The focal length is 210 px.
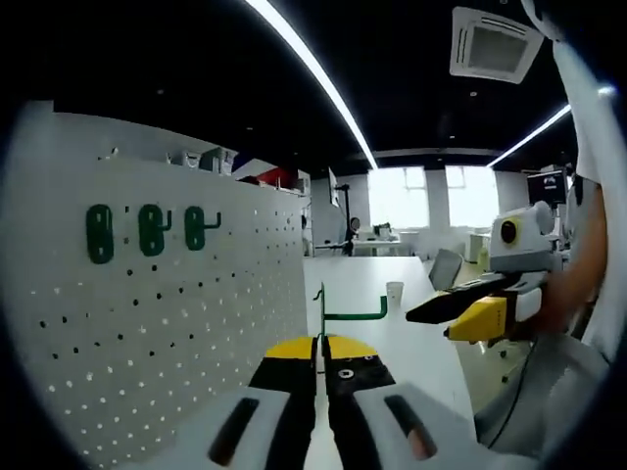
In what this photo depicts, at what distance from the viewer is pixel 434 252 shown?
16.394 feet

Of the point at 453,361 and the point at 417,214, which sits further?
the point at 417,214

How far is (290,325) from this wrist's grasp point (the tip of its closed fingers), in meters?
0.267

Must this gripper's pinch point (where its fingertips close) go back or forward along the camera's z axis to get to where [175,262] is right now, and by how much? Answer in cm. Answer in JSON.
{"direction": "forward", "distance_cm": 3.8}

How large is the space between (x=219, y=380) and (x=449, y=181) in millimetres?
6283

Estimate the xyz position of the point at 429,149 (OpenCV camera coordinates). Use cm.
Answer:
(279.8, -221.9, 424.6)

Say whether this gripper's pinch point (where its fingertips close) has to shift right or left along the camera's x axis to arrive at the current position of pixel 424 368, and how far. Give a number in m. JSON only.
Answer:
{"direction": "right", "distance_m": 0.237}

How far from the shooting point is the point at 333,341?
9.3 cm

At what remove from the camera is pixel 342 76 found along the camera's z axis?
2.037 meters

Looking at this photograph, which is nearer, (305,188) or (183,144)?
(183,144)

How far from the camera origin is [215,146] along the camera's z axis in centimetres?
289.9

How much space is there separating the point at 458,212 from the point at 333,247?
4628 mm

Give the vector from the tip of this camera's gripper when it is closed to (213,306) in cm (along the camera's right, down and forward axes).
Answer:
(-11.3, 2.6, 7.8)

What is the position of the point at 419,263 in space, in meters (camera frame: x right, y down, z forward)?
(0.771, 0.188, 1.410)

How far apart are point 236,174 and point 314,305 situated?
138.44 inches

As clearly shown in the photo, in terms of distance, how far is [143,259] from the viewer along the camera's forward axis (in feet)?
0.425

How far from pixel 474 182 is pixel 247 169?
5.915m

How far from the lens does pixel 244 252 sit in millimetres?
257

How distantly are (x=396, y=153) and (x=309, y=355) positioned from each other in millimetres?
5346

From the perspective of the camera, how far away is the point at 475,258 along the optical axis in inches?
150.37

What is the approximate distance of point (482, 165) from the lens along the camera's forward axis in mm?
4302

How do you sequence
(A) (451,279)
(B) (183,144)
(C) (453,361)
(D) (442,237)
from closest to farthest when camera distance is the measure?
1. (C) (453,361)
2. (A) (451,279)
3. (B) (183,144)
4. (D) (442,237)

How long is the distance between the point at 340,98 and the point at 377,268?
2.046 meters

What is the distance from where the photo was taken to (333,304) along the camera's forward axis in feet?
2.628

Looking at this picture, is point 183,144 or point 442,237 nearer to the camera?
point 183,144

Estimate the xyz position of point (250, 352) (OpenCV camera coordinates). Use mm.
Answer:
(-95, 161, 253)

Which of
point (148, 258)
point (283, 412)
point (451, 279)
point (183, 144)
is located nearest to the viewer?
point (283, 412)
